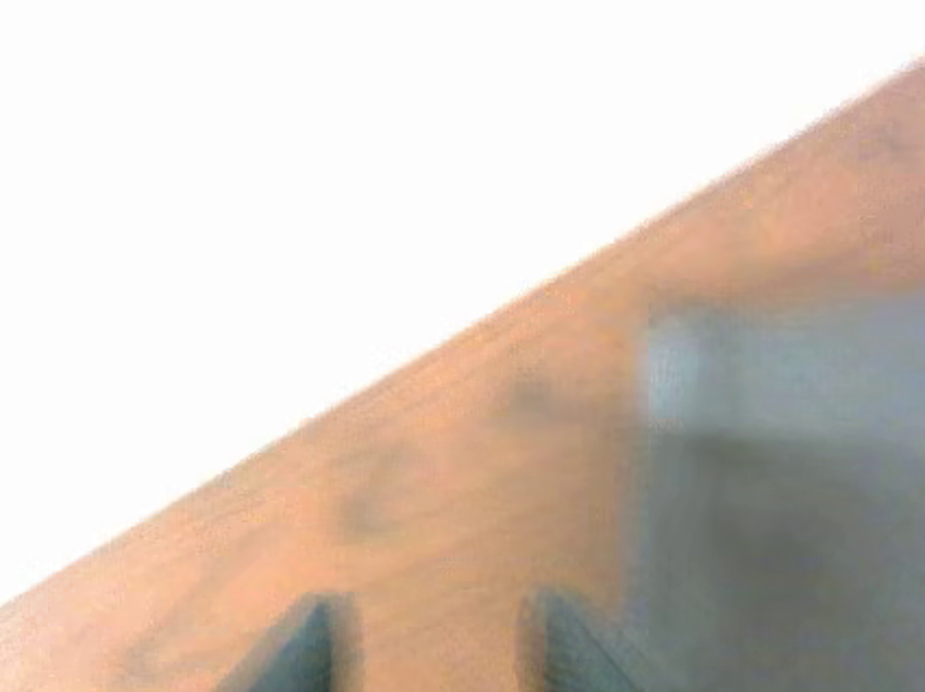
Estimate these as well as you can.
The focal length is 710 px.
The approach-axis offset between the TCP and the grey fabric @ 882,577 is 90 mm.
The lateral move that lines the hand up with the grey fabric @ 882,577 is 129 mm right.
